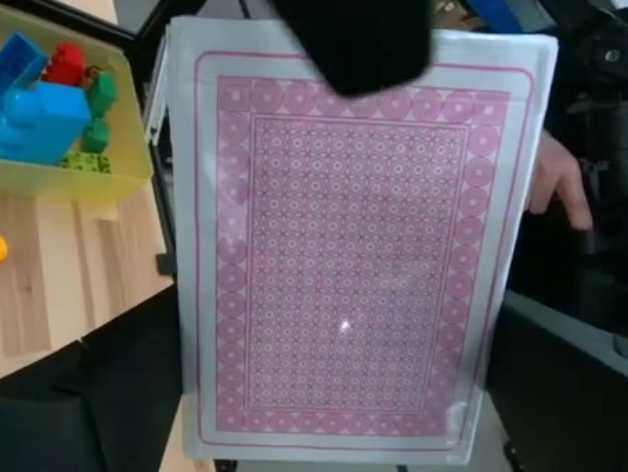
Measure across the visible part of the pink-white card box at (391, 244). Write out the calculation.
Actual size ≈ 6.5 cm
Opposite edges: (177, 237), (510, 249)
Apparent size = √((510 - 177)² + (249 - 237)²) = 333 px
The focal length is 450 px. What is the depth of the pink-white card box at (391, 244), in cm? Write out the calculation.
Distance from the camera = focal length × actual size / apparent size = 450 × 6.5 / 333 = 8.8 cm
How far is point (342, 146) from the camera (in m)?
0.082
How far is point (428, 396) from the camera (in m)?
0.096
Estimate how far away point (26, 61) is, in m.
0.456
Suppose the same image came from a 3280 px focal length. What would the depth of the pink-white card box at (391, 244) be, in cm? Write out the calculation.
Distance from the camera = focal length × actual size / apparent size = 3280 × 6.5 / 333 = 64.0 cm
